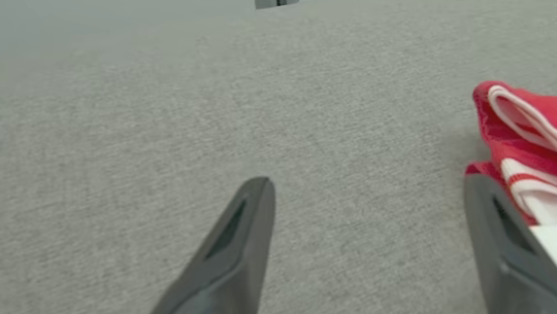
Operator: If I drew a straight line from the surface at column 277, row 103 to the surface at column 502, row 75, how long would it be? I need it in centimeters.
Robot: roughly 12.0 cm
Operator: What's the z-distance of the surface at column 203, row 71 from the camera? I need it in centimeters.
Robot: roughly 26.6 cm
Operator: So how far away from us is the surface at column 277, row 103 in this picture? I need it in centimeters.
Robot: roughly 23.3 cm
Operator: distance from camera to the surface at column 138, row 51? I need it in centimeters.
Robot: roughly 30.3 cm
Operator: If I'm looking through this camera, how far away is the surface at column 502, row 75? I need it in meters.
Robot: roughly 0.236 m
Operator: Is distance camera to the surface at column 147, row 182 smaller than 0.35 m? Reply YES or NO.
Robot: YES
